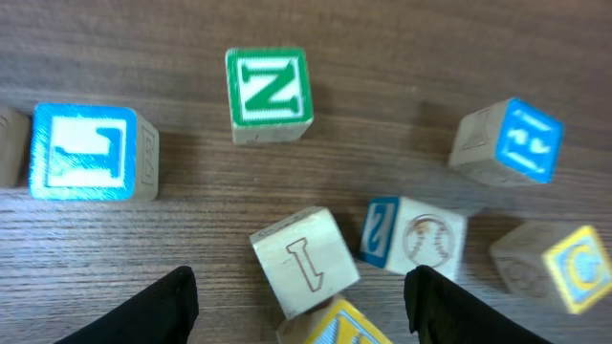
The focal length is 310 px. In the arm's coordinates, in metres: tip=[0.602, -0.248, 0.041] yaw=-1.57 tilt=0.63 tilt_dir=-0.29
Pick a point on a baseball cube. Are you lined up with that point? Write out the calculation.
Baseball cube: at (412, 234)
Going straight down, the gripper lands at: (295, 273)
Offset right in the image ≈ 0.046 m
Offset up in the image ≈ 0.013 m
Image right, in the arm's axes = (cos(yaw), sin(yaw)) = (cos(-1.57), sin(-1.57)) = (0.001, -1.000)
Image up, in the arm's axes = (-sin(yaw), cos(yaw)) = (1.000, 0.001)
Move = offset right · image right + offset up · image up = 0.046 · (0.001, -1.000) + 0.013 · (1.000, 0.001) = (0.013, -0.046) m
Target = tip + move = (0.602, -0.248) + (0.013, -0.046) = (0.615, -0.294) m
Distance to move = √(0.013² + (-0.046)²) = 0.048 m
Lined up (within 0.02 m)? 0.048 ≥ 0.02, so no
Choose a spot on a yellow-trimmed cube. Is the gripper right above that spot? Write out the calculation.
Yellow-trimmed cube: at (554, 268)
Going straight down, the gripper lands at: (295, 273)
Offset right in the image ≈ 0.111 m
Offset up in the image ≈ -0.001 m
Image right, in the arm's axes = (cos(yaw), sin(yaw)) = (cos(-1.57), sin(-1.57)) = (0.001, -1.000)
Image up, in the arm's axes = (-sin(yaw), cos(yaw)) = (1.000, 0.001)
Move = offset right · image right + offset up · image up = 0.111 · (0.001, -1.000) + (-0.001) · (1.000, 0.001) = (-0.001, -0.111) m
Target = tip + move = (0.602, -0.248) + (-0.001, -0.111) = (0.601, -0.359) m
Distance to move = √((-0.001)² + (-0.111)²) = 0.111 m
Lined up (within 0.02 m)? 0.111 ≥ 0.02, so no
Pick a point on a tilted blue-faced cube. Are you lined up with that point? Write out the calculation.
Tilted blue-faced cube: at (506, 141)
Going straight down, the gripper lands at: (295, 273)
Offset right in the image ≈ 0.089 m
Offset up in the image ≈ 0.052 m
Image right, in the arm's axes = (cos(yaw), sin(yaw)) = (cos(-1.57), sin(-1.57)) = (0.001, -1.000)
Image up, in the arm's axes = (-sin(yaw), cos(yaw)) = (1.000, 0.001)
Move = offset right · image right + offset up · image up = 0.089 · (0.001, -1.000) + 0.052 · (1.000, 0.001) = (0.052, -0.089) m
Target = tip + move = (0.602, -0.248) + (0.052, -0.089) = (0.654, -0.337) m
Distance to move = √(0.052² + (-0.089)²) = 0.103 m
Lined up (within 0.02 m)? 0.103 ≥ 0.02, so no
